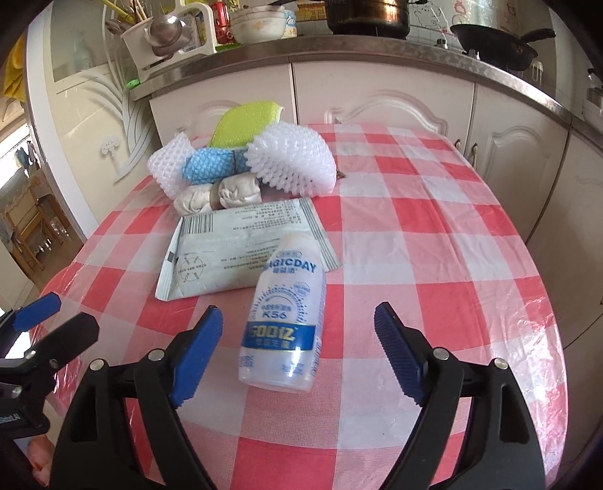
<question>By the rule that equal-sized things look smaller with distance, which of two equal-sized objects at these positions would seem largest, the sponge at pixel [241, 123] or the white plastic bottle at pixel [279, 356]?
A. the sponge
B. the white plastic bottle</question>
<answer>B</answer>
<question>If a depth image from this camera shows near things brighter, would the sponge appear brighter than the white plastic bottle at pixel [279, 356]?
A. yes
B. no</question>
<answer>B</answer>
